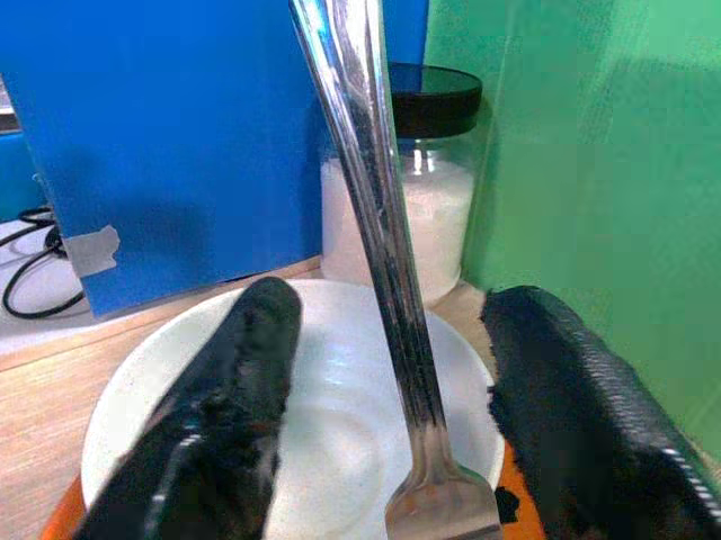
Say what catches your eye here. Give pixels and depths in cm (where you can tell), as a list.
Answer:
- bowl (327, 439): 21.7 cm
- fork (376, 224): 7.9 cm
- glass jar (421, 170)

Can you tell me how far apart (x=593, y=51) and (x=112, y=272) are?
32.0 centimetres

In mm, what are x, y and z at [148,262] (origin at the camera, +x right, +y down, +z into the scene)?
(-149, -2, 320)

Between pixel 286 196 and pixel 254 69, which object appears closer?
pixel 254 69

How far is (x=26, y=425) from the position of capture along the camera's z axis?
0.814 ft

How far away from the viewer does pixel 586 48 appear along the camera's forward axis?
22.6 centimetres

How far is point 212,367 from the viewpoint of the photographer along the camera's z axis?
71 millimetres

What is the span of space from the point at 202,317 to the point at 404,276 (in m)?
0.168

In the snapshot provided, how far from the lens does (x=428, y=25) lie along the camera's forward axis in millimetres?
311

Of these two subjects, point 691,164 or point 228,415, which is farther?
point 691,164

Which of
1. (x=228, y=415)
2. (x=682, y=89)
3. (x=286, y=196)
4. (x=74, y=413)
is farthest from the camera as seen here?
(x=286, y=196)

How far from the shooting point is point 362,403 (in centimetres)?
22.0

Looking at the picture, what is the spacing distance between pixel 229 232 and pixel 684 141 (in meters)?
0.279

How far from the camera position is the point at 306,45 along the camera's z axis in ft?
0.236

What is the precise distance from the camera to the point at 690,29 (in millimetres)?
189

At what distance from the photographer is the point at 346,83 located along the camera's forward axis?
7.4 centimetres

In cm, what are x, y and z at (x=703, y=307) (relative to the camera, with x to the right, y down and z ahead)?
(16.2, 2.0, 21.4)

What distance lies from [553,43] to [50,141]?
28.1 centimetres
